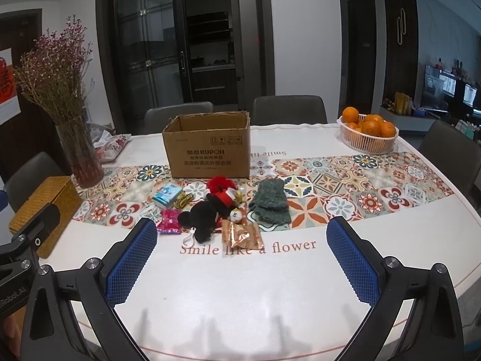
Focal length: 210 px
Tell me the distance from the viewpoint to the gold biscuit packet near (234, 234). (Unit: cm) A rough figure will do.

38 centimeters

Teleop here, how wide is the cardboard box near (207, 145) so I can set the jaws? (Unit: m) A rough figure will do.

0.24 meters

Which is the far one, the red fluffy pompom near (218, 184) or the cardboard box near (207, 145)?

The cardboard box

